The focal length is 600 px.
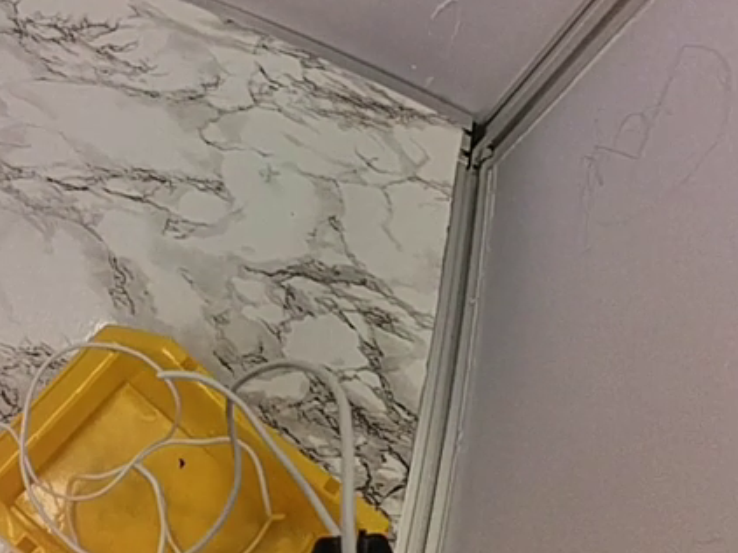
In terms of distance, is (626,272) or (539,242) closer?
(626,272)

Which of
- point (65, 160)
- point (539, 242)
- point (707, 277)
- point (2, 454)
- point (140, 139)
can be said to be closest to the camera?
point (2, 454)

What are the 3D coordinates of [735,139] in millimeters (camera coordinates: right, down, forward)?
(201, -73, 282)

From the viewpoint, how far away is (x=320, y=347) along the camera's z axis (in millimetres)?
391

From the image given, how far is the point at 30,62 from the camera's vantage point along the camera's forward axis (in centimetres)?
39.3

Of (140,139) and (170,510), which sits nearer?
(170,510)

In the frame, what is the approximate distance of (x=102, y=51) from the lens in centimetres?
42.4

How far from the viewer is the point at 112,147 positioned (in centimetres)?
39.1

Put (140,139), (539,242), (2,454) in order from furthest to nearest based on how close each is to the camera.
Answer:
1. (539,242)
2. (140,139)
3. (2,454)

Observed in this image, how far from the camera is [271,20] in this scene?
20.26 inches

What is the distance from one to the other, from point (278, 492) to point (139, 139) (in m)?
0.262

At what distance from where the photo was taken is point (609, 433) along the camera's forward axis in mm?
303

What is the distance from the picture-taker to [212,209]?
40.4 centimetres

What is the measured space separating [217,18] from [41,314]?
0.307 metres

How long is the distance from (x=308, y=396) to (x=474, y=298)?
0.174 metres

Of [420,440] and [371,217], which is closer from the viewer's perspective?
[420,440]

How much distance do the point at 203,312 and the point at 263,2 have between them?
310 mm

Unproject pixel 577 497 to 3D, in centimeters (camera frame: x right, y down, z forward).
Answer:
(11.5, 12.1, 30.2)

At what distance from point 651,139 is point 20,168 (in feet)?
1.379

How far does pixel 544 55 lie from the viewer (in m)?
0.501

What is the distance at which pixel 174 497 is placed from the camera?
309 millimetres

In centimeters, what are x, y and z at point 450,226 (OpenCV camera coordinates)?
(6.7, -4.1, 49.4)

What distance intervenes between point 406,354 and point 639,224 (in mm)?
178
